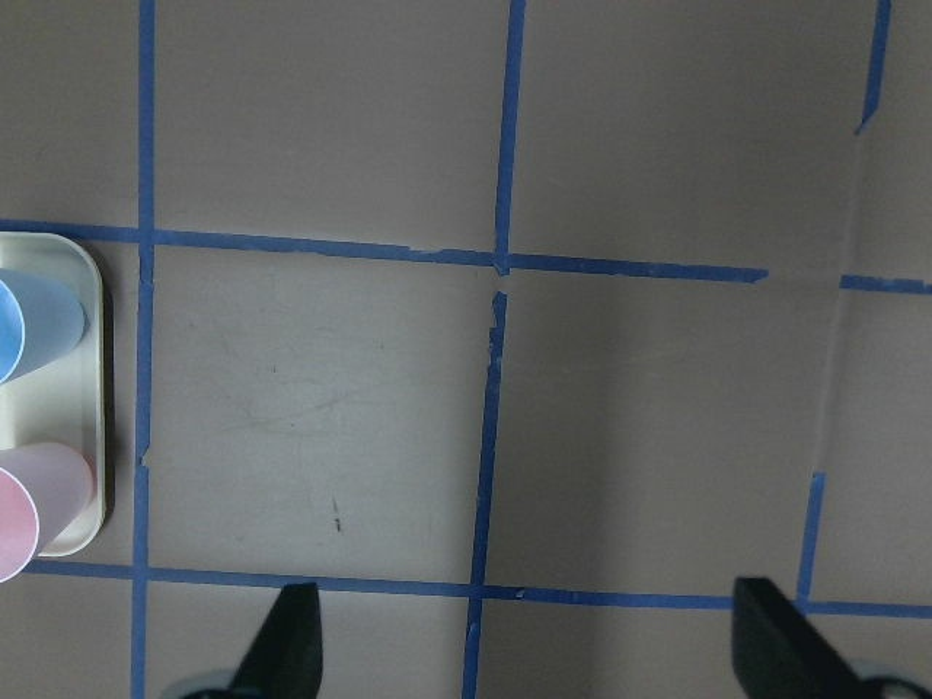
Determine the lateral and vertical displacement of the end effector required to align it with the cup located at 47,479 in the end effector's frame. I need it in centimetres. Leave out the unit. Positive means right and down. (-27.2, 4.9)
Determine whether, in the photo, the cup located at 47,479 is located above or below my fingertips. above
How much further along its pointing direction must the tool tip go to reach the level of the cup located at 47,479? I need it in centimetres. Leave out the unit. 24.5
